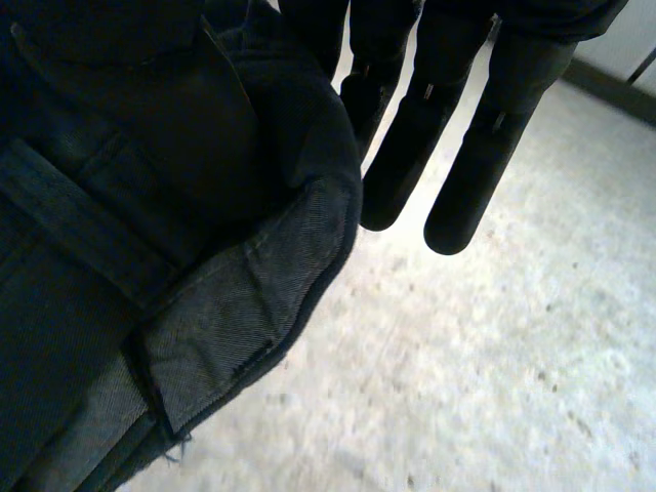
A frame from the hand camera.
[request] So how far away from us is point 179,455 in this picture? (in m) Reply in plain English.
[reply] Roughly 0.451 metres.
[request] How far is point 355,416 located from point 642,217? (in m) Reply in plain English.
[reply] About 0.798 metres.
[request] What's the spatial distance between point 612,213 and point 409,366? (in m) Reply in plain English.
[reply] Straight line: 0.627 metres.
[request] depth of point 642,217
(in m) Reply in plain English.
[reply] It's about 0.874 metres away.
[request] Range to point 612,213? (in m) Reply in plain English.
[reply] 0.862 metres.
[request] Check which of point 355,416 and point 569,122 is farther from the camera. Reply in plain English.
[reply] Point 569,122 is farther.
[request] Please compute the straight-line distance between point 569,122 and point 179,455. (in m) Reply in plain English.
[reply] Roughly 1.151 metres in a straight line.
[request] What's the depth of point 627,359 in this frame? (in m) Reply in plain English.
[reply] Maybe 0.645 metres.
